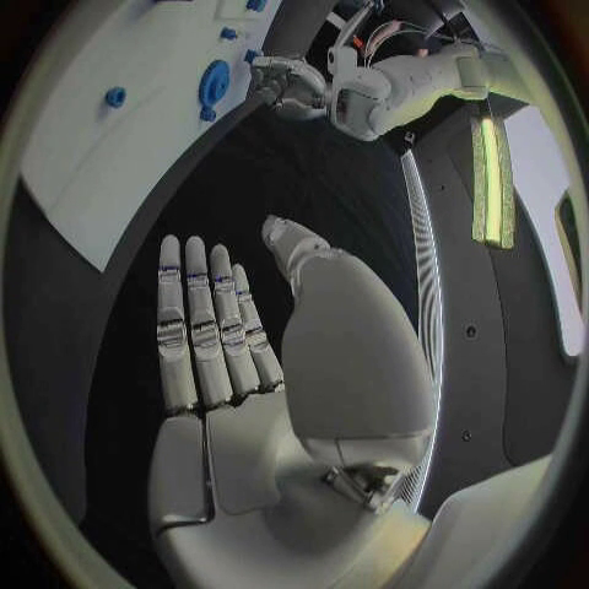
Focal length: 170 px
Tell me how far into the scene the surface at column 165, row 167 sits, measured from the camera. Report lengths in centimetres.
17.3
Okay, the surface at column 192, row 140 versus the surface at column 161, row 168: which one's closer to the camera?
surface at column 161, row 168
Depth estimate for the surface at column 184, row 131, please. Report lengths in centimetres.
16.9
